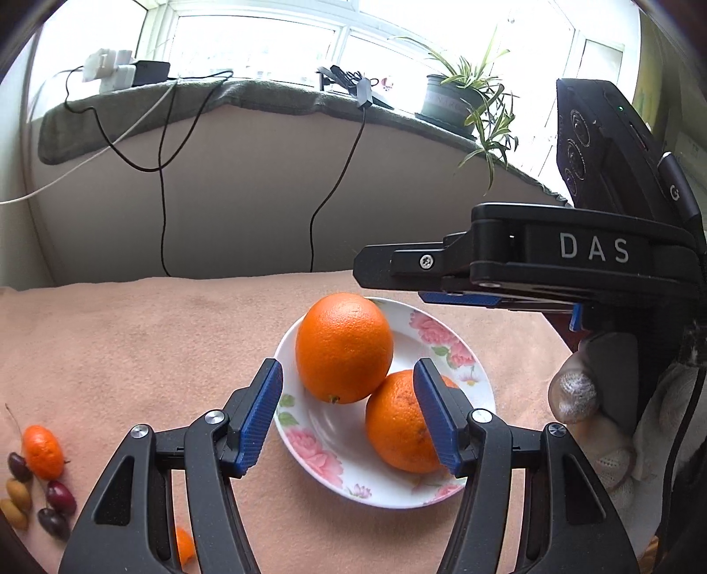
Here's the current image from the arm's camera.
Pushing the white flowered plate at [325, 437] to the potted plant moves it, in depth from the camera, farther
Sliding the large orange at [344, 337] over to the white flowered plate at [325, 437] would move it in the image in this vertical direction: down.
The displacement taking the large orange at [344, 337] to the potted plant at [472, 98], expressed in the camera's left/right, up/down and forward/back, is 0.223 m right, 0.373 m up and 0.201 m forward.
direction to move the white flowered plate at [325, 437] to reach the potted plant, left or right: right
